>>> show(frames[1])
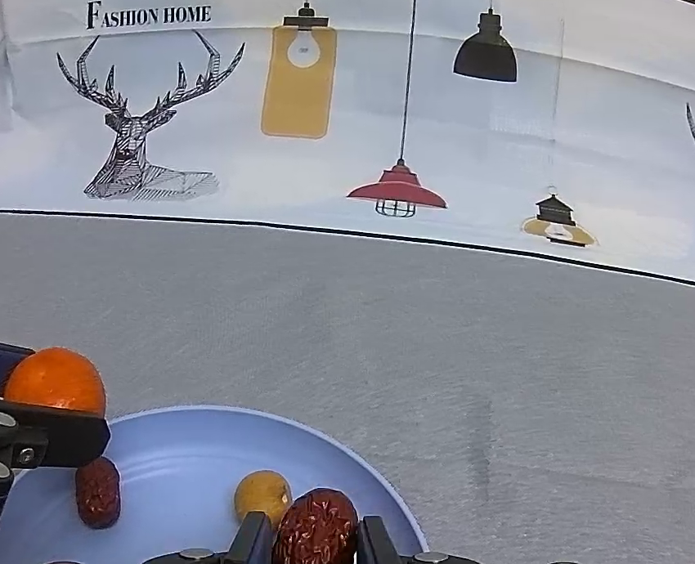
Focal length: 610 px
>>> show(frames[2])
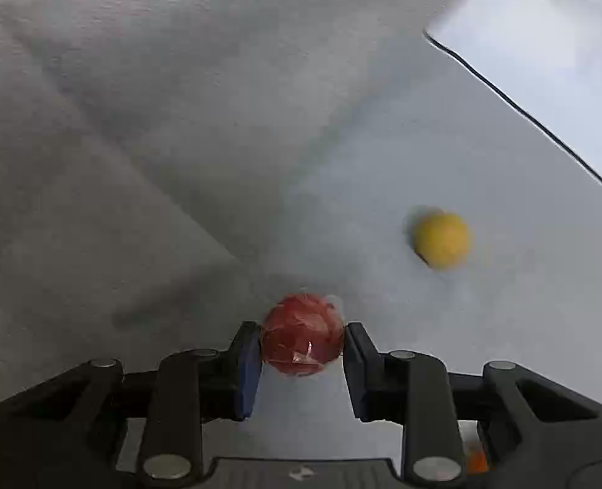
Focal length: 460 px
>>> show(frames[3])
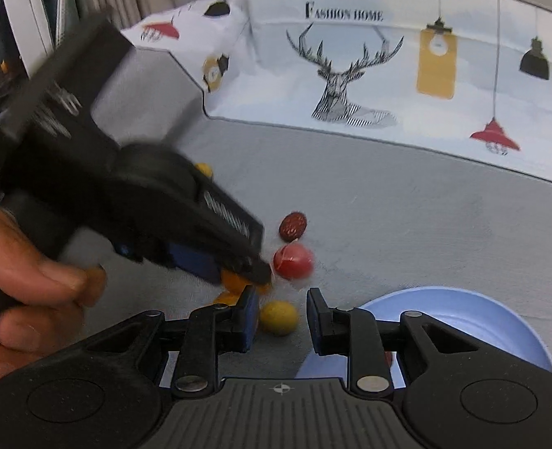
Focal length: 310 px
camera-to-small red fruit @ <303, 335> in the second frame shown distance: 14.4 cm.
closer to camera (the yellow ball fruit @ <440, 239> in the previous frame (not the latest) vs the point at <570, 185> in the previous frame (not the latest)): The yellow ball fruit @ <440, 239> in the previous frame (not the latest).
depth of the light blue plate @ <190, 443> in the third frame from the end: 28.2 cm.
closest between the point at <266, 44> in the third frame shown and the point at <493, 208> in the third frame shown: The point at <493, 208> in the third frame shown.
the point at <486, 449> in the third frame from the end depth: 30.4 cm.
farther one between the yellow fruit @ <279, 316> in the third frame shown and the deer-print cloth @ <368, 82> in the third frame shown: The deer-print cloth.
